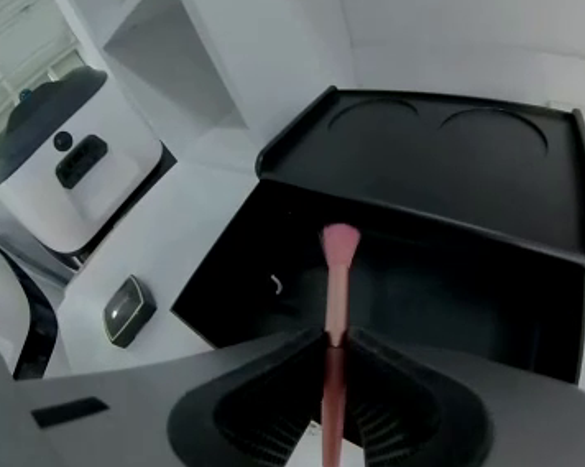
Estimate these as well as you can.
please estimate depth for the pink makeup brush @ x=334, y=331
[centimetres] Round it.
It's 11 centimetres away.
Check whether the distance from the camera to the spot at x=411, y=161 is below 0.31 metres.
yep
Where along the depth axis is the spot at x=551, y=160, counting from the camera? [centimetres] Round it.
Roughly 11 centimetres from the viewpoint.
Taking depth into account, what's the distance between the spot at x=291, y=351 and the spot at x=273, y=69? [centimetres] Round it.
My estimate is 25 centimetres.
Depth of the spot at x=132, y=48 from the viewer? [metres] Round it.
I'd estimate 0.32 metres.
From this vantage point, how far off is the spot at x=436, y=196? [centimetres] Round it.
Close to 13 centimetres.
